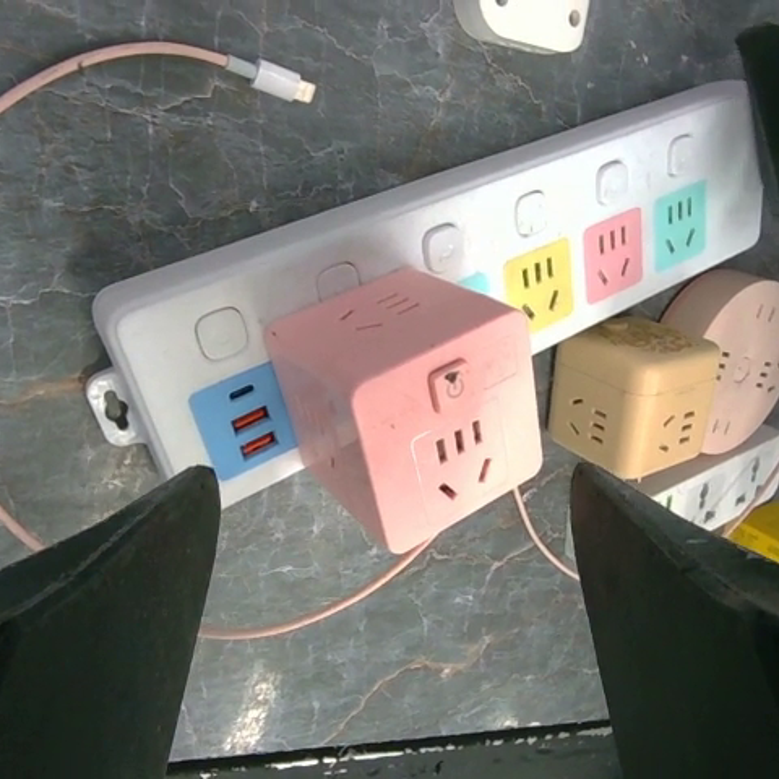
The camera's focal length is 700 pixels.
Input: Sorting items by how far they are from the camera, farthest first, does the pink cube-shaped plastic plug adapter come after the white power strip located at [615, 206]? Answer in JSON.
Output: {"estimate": "yes"}
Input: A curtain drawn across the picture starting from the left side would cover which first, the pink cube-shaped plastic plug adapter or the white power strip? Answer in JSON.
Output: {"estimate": "the pink cube-shaped plastic plug adapter"}
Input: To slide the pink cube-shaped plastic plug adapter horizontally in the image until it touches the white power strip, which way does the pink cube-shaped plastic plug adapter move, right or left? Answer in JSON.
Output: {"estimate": "right"}
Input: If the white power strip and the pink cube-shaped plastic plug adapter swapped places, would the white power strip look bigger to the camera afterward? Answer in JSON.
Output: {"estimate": "yes"}
